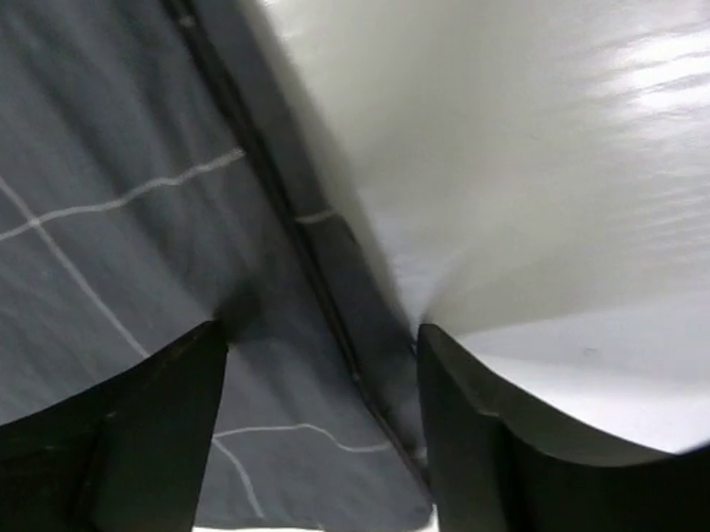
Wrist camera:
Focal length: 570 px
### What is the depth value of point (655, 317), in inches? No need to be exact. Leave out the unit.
5

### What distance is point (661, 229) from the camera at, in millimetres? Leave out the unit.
117

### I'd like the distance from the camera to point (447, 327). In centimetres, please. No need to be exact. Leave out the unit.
15

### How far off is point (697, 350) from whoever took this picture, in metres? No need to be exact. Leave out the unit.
0.14

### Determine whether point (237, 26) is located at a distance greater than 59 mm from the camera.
yep

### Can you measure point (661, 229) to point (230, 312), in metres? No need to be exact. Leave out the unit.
0.10

